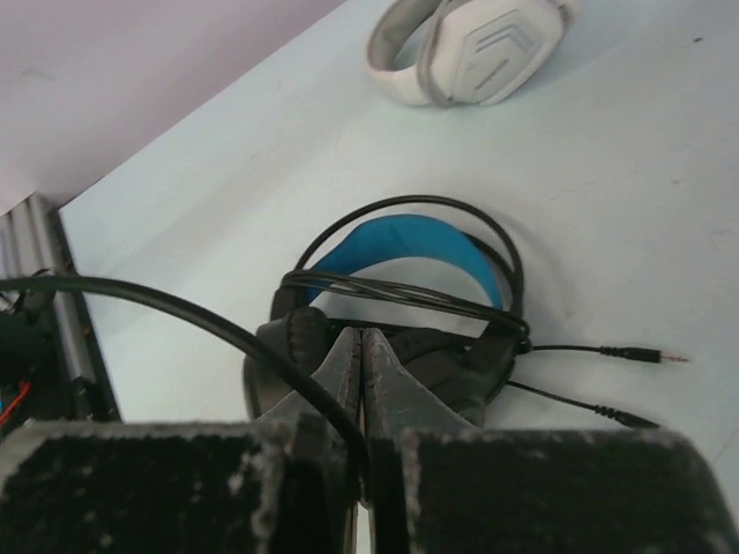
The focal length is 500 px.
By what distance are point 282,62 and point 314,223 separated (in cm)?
30.6

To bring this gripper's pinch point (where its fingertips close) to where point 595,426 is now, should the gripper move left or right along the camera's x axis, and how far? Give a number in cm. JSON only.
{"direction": "right", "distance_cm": 13.7}

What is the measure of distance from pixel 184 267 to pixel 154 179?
0.17 m

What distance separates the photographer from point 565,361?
32.3cm

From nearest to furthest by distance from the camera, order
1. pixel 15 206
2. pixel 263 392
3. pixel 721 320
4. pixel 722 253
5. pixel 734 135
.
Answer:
pixel 263 392 < pixel 721 320 < pixel 722 253 < pixel 734 135 < pixel 15 206

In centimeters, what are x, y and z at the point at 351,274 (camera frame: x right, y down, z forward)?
(-1.5, -0.2, 40.6)

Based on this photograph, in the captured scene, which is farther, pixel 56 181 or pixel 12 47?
pixel 56 181

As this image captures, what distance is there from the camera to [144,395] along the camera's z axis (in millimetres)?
424

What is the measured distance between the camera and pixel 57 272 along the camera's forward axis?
1.853 feet

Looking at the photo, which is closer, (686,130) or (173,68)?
(686,130)

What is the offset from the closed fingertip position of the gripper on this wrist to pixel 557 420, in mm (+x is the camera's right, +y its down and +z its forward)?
(118, 70, 156)

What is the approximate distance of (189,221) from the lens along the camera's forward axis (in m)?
0.54

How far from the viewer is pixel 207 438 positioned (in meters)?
0.03

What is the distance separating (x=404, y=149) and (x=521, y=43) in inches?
5.37

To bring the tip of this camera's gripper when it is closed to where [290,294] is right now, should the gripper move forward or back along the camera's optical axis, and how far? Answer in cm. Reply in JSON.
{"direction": "forward", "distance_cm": 20.6}

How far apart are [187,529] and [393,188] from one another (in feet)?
1.45

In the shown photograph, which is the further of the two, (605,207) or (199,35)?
(199,35)

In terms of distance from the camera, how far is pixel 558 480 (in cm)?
3.2

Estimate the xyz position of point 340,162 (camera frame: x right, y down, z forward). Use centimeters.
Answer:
(-3.0, -11.7, 50.6)

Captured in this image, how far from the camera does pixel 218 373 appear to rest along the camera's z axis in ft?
1.35

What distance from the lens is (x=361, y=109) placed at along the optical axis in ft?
1.78

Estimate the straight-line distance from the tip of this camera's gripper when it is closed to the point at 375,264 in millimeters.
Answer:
265

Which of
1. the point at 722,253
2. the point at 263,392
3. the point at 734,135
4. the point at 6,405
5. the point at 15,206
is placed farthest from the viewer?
the point at 15,206

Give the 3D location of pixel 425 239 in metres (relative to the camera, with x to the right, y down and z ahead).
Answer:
(0.043, -0.029, 0.383)

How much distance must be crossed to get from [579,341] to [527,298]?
0.154 feet

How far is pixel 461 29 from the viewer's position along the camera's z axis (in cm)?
41.2

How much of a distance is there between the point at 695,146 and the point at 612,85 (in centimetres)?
9.8
